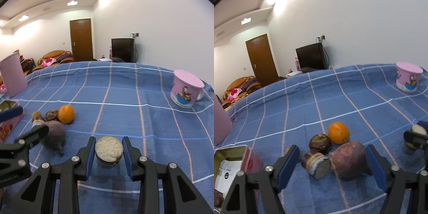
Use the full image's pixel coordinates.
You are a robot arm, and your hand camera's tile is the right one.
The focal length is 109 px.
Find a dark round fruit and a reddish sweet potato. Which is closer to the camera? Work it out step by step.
Dark round fruit: at (321, 143), depth ≈ 16.8 cm
Reddish sweet potato: at (348, 159), depth ≈ 11.8 cm
Compare the depths: 11.8 < 16.8
Closer to the camera: reddish sweet potato
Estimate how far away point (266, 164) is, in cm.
16.6
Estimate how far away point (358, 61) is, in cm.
115.3
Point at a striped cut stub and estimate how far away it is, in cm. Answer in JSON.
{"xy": [315, 164], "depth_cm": 12.9}
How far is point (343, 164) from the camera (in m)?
0.12
